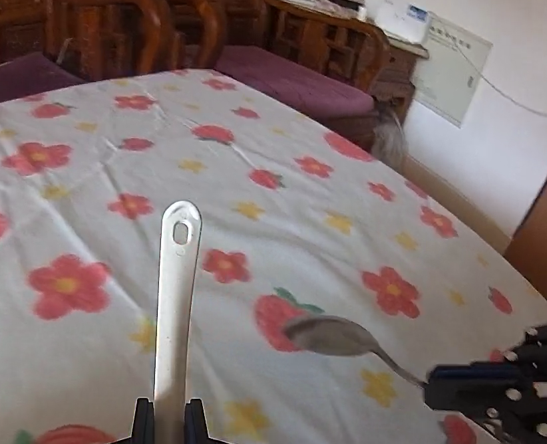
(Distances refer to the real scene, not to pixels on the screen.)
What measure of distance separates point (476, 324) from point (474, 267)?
90mm

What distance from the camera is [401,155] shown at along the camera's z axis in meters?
1.834

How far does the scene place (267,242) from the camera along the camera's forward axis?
1.056 feet

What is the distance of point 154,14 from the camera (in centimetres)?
63.0

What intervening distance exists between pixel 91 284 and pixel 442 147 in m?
1.783

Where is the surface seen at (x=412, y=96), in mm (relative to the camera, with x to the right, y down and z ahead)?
(653, -591, 1753)

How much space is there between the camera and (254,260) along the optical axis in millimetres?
301

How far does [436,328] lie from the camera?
0.305 meters

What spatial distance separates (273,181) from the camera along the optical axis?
0.406 metres

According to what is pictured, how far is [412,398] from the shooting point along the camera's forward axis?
0.242 meters

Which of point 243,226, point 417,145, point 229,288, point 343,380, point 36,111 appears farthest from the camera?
point 417,145

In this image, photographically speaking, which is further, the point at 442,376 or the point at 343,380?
the point at 343,380

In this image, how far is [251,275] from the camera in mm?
287

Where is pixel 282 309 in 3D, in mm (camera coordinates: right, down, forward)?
(7, 58, 269)

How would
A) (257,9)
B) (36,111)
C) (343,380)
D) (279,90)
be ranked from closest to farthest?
(343,380) → (36,111) → (279,90) → (257,9)

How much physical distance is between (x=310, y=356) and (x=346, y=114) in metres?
0.975

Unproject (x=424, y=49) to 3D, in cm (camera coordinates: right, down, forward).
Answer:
(69.2, -76.9, 160.3)

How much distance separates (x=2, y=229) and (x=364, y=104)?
108.4 cm

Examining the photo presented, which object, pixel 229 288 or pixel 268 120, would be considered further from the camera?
pixel 268 120

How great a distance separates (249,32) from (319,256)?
1375mm

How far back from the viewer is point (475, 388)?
0.174 metres

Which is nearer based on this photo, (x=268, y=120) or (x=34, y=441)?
(x=34, y=441)

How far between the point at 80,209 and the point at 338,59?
1.238m
